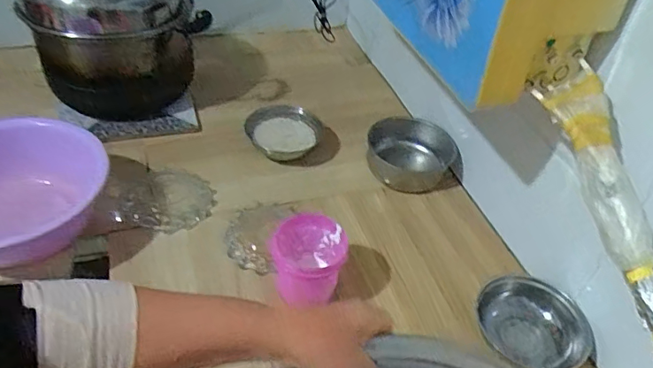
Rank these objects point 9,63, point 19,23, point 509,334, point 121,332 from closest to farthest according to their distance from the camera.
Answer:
1. point 121,332
2. point 509,334
3. point 19,23
4. point 9,63

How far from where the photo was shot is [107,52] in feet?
2.79

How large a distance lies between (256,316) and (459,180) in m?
0.60

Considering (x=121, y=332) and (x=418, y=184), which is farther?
(x=418, y=184)

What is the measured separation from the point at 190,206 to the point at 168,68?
261 mm

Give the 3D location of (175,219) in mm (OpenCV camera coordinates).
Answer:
(-228, 54, 786)

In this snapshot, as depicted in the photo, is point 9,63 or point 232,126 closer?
point 232,126

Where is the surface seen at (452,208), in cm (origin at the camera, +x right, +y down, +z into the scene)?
(21.7, 4.2, 89.3)

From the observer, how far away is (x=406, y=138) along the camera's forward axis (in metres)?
0.96

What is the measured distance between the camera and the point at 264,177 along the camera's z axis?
88.0 centimetres

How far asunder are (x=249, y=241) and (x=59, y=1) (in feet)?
1.55

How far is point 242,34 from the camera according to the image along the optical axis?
1.23 meters

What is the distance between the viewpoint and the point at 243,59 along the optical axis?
1.23 m

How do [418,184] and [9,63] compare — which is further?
[9,63]

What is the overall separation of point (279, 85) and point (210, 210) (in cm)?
39.7

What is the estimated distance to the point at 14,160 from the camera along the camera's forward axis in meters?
0.77

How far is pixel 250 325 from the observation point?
14.18 inches

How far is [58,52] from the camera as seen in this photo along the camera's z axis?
845 millimetres

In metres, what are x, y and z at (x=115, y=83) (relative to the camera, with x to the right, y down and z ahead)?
(-0.365, -0.174, 0.899)

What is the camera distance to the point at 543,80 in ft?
1.98

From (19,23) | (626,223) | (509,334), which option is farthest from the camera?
(19,23)

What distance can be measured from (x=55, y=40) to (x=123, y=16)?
4.44 inches

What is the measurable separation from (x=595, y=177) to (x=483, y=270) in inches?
15.58
